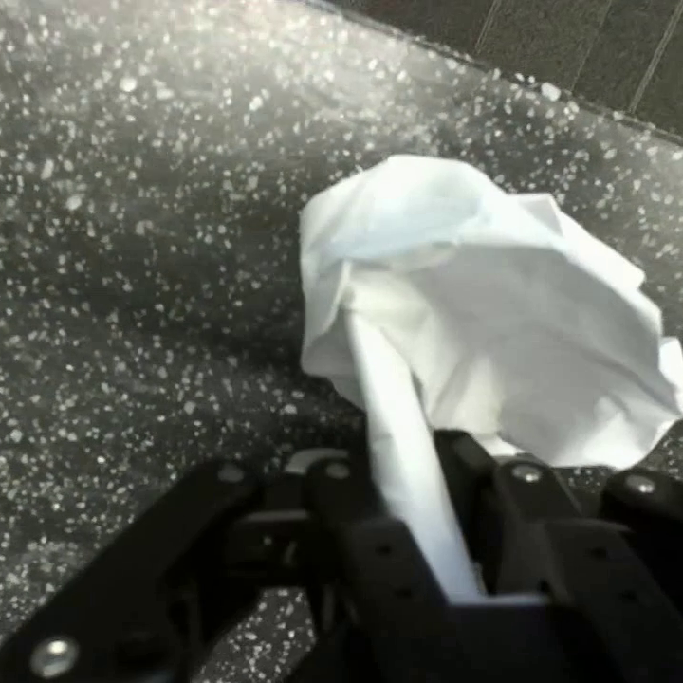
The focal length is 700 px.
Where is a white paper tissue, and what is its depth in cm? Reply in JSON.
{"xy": [483, 328], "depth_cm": 15.0}
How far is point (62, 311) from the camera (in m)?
0.185
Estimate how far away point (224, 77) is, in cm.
16.6
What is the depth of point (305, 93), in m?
0.166
